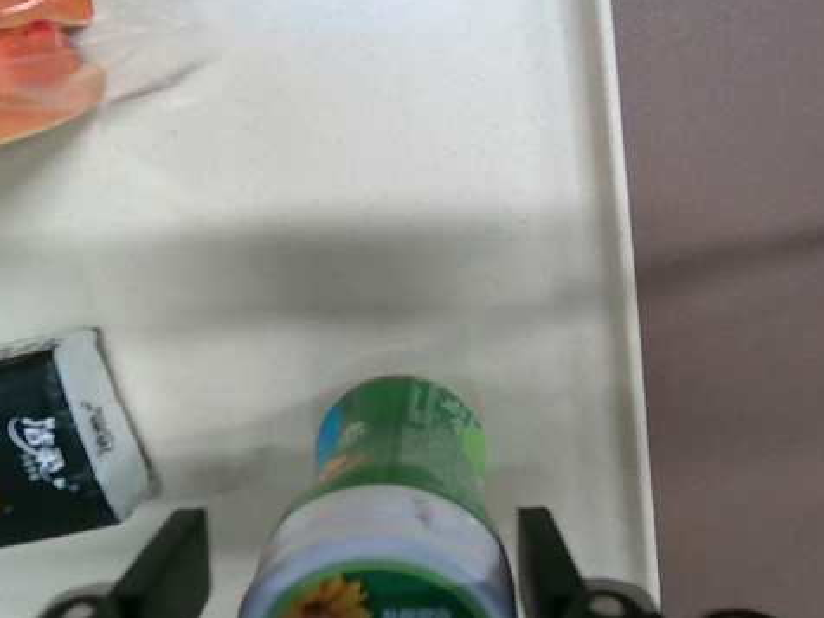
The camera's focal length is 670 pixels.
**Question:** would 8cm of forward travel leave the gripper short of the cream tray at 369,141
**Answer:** No.

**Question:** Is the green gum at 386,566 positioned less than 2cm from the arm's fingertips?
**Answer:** No.

